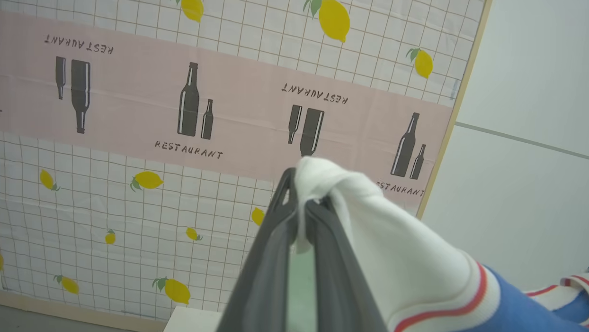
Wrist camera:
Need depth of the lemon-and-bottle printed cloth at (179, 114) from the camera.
Roughly 0.575 m
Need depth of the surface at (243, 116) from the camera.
Roughly 0.594 m
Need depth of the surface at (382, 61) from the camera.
Roughly 0.601 m
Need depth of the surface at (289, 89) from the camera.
Roughly 0.591 m
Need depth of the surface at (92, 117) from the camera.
Roughly 0.556 m
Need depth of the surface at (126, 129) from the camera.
Roughly 0.572 m
